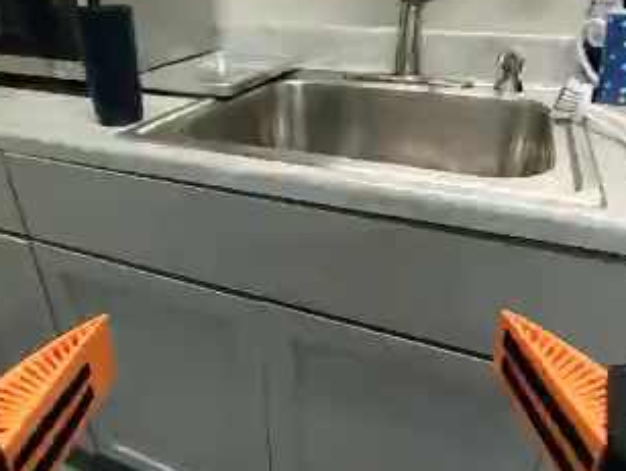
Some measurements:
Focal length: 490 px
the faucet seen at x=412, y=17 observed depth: 91.2 centimeters
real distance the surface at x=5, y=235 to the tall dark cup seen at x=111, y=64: 37.4 centimeters
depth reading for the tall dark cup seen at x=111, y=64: 69.9 centimeters
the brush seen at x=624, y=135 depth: 62.4 centimeters
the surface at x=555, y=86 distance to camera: 89.6 centimeters
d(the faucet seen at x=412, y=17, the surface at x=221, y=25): 45.7 centimeters
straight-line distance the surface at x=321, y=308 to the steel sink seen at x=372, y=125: 43.1 centimeters
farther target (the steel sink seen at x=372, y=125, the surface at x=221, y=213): the steel sink seen at x=372, y=125
